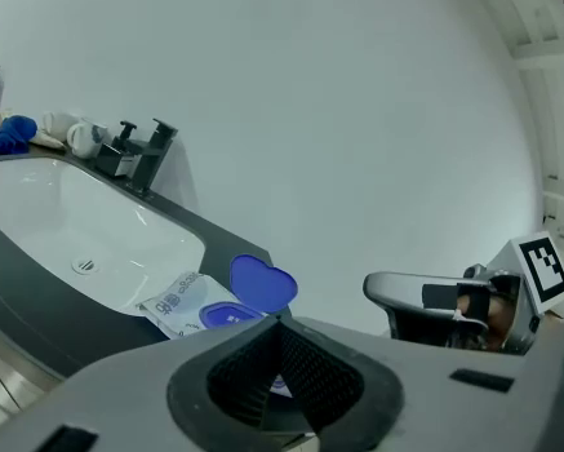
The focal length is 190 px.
The distance from the camera to the spot at pixel (222, 314) is 21.4 centimetres.
The z-distance from the camera to the spot at pixel (152, 234) is 38.0 centimetres.
As far as I can tell, the wet wipes pack seen at (178, 304) is 19.2 centimetres from the camera.
The vector from the spot at pixel (152, 234) to the wet wipes pack seen at (178, 304) has a length of 26.3 centimetres.
Between the spot at pixel (120, 332) and the spot at pixel (320, 269), the one more in the foreground is the spot at pixel (120, 332).
Comparing how far the spot at pixel (120, 181) and the spot at pixel (107, 320) are from the camera, the nearer is the spot at pixel (107, 320).
The spot at pixel (150, 198) and the spot at pixel (107, 320) are 37.5 centimetres apart.
